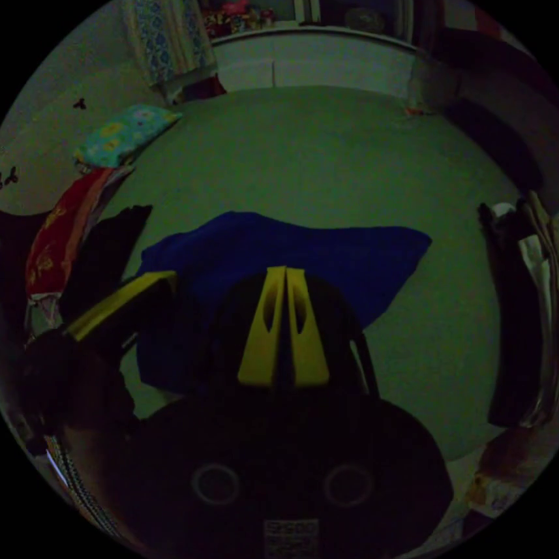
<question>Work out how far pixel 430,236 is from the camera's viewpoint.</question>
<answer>about 24.3 cm</answer>
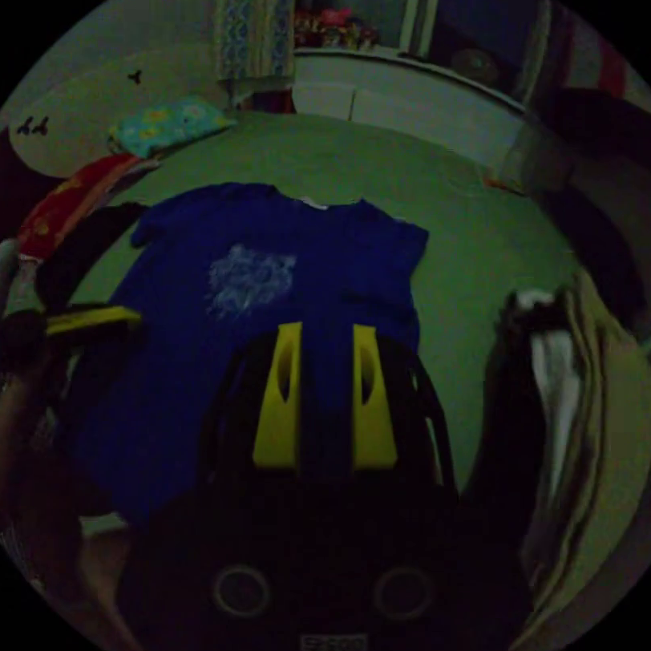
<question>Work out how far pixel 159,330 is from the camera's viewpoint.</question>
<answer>about 24.9 cm</answer>
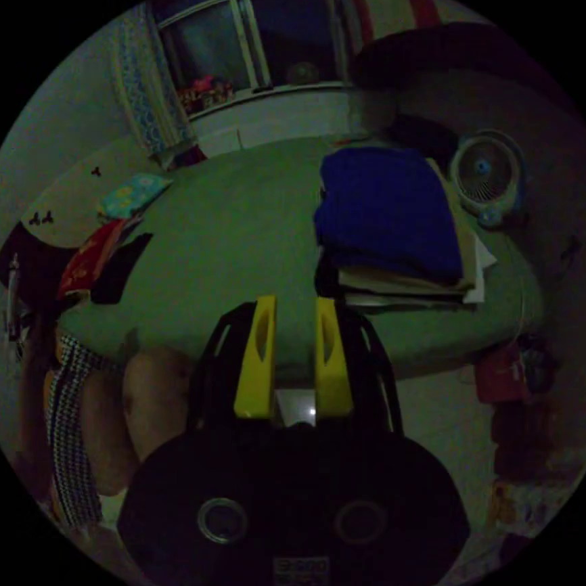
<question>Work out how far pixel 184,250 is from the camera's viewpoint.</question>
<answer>about 53.1 cm</answer>
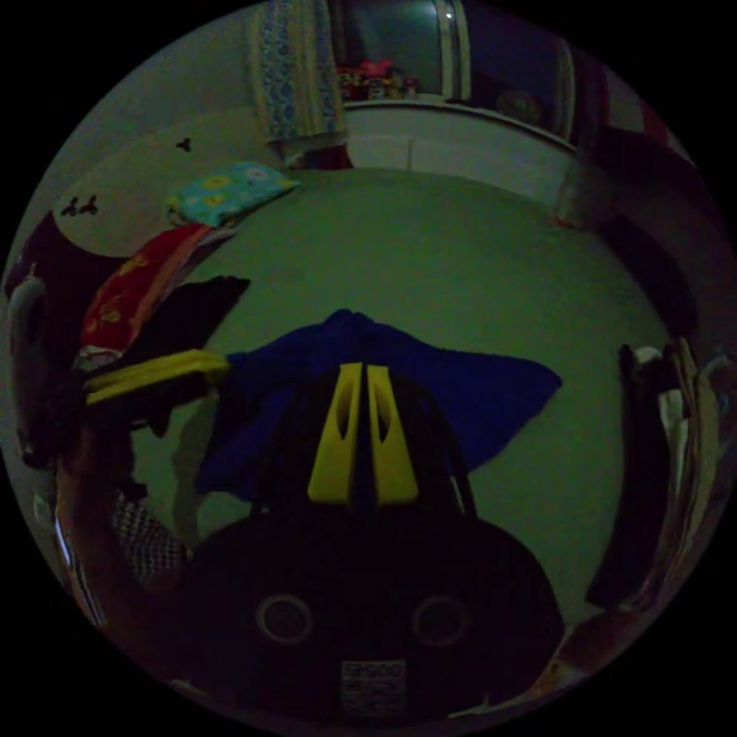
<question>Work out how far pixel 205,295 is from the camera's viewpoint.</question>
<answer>about 33.8 cm</answer>
